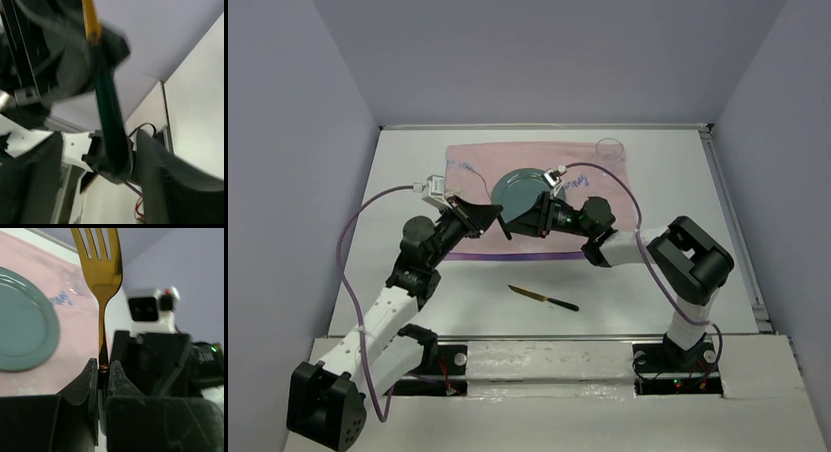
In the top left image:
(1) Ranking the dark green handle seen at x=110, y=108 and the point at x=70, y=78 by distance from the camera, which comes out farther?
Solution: The point at x=70, y=78
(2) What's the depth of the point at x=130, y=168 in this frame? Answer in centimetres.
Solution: 14.8 cm
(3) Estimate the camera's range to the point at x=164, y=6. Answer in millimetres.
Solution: 556 mm
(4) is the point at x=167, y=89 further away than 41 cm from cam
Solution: Yes
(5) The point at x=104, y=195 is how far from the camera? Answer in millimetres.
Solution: 738 mm
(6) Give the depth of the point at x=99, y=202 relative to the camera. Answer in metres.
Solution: 0.755 m
